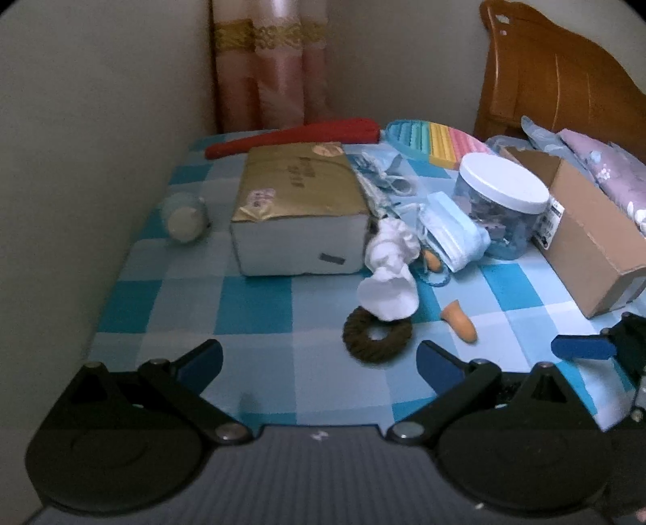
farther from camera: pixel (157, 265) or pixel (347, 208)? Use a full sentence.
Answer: From the camera's viewpoint, the farther of pixel (157, 265) and pixel (347, 208) is pixel (157, 265).
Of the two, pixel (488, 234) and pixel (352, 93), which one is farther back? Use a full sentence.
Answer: Between pixel (488, 234) and pixel (352, 93), the one lying at greater depth is pixel (352, 93).
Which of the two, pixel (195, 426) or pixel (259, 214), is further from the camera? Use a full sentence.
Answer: Out of pixel (195, 426) and pixel (259, 214), the one further from the camera is pixel (259, 214).
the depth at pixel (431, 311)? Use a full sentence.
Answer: Pixel (431, 311) lies at roughly 215 mm from the camera.
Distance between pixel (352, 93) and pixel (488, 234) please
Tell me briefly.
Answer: Straight-line distance, pixel (352, 93) to pixel (488, 234): 1031 mm.
